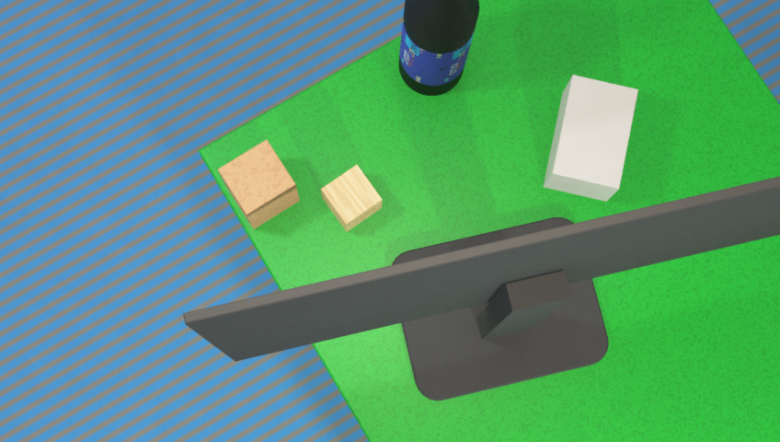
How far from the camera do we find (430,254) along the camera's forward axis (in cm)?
134.9

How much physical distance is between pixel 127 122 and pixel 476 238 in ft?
2.835

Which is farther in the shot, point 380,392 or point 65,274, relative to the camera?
point 65,274

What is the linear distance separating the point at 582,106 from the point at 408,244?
0.809 ft

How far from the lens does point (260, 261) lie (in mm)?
1970

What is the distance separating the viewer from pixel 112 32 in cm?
203.8

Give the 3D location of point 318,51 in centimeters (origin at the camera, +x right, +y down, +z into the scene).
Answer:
(-12.1, -28.7, 204.1)

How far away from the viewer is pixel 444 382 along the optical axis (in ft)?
4.340

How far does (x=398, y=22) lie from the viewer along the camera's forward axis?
205.4cm

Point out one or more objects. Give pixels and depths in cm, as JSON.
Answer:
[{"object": "block", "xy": [351, 198], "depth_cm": 132.0}, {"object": "monitor", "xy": [499, 281], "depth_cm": 105.4}]

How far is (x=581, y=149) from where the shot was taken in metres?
1.315

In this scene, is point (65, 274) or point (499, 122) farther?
point (65, 274)

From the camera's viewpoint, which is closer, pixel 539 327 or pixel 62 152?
pixel 539 327

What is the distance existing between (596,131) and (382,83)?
0.255m

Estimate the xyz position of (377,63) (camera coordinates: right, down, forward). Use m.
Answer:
(-0.014, -0.182, 1.400)

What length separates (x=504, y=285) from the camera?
1.082 meters

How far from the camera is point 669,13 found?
4.663 feet

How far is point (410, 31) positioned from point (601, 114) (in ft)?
0.796
